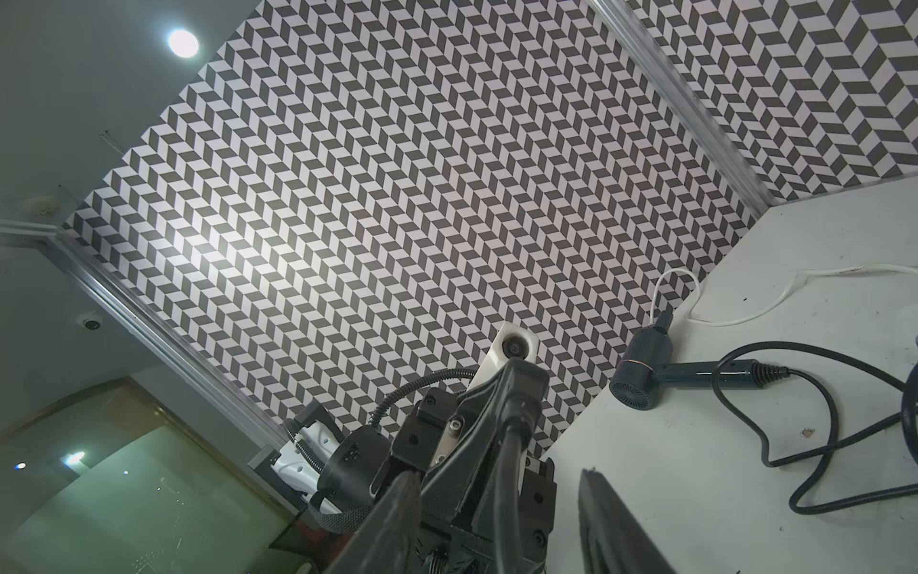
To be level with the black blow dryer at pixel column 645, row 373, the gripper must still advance 30.6 cm.
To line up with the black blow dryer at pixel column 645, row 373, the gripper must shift right.
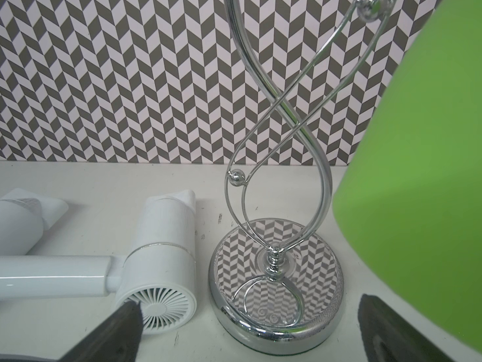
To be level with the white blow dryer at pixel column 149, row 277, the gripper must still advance 7.0 cm.
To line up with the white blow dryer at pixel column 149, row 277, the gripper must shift left.
